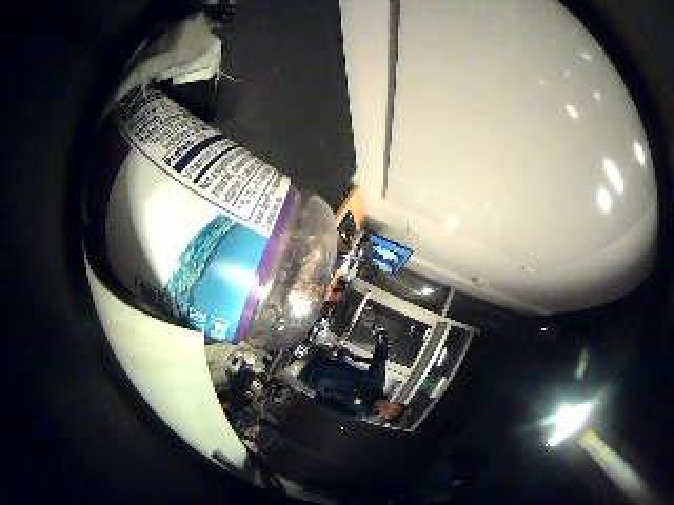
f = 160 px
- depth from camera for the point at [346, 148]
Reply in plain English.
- From where the picture was taken, the point at [346, 148] is about 61 centimetres away.
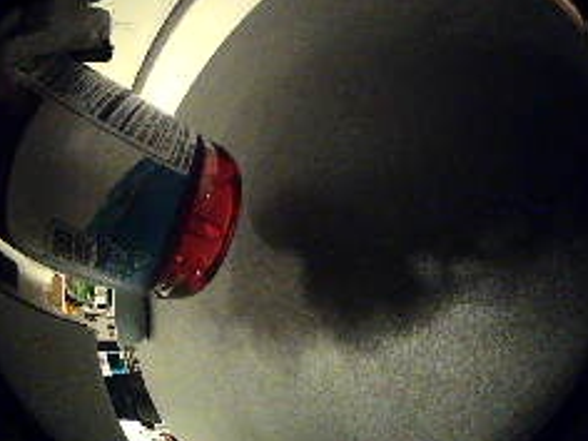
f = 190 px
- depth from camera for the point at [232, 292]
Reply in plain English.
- From where the picture was taken, the point at [232, 292] is about 12 centimetres away.
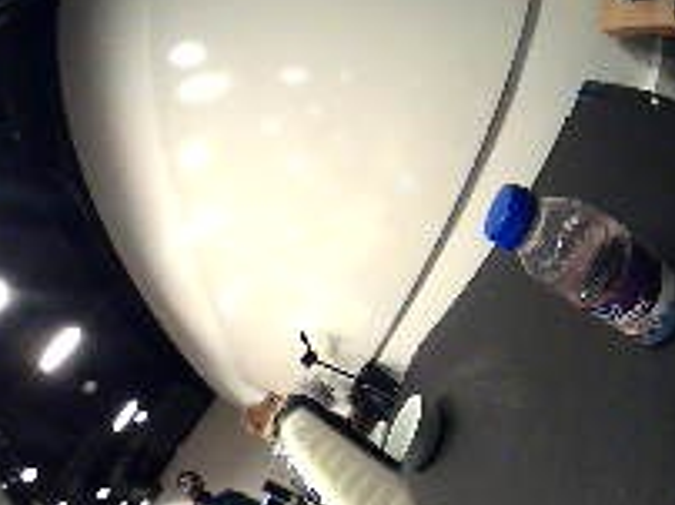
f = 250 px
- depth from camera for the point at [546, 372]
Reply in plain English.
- From where the picture was taken, the point at [546, 372] is about 25 centimetres away.
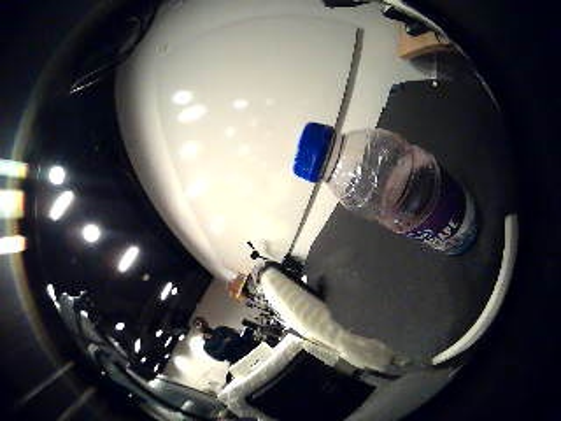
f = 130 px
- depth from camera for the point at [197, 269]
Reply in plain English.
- From where the picture was taken, the point at [197, 269] is about 469 centimetres away.
